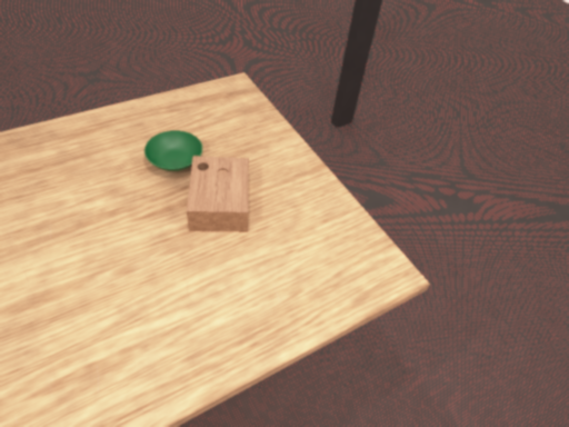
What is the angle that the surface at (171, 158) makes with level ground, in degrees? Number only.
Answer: 0
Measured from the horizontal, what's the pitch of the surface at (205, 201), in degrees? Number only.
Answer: 0
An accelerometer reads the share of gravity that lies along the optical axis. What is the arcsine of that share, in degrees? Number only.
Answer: 49
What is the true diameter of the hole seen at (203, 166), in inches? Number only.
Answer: 1.2
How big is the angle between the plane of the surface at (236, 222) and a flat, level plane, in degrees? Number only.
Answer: 90
